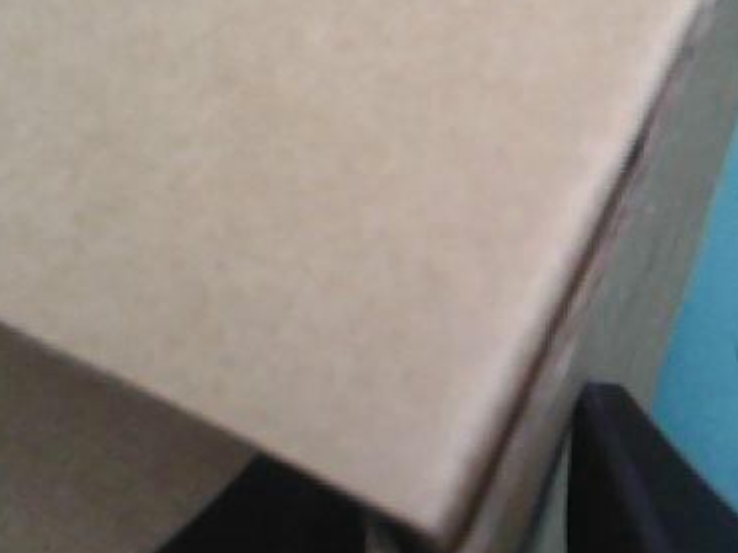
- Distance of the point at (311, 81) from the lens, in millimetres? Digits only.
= 87
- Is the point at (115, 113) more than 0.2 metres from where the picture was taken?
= no
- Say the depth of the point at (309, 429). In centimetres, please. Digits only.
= 7.3
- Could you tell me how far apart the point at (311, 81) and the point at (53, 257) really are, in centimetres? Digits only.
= 2.6
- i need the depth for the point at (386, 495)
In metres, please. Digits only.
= 0.071
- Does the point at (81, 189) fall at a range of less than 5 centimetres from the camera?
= no
